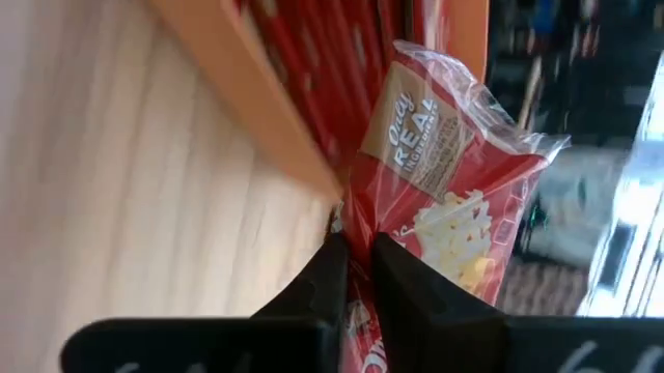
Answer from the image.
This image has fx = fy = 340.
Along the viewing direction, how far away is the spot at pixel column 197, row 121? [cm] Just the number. 20.8
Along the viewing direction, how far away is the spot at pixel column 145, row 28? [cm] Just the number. 17.0
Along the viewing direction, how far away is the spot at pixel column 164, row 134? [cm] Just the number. 19.3
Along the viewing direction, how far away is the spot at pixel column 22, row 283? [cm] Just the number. 15.4
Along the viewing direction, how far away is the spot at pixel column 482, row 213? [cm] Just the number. 12.8
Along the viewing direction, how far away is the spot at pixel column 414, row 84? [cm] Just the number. 11.1
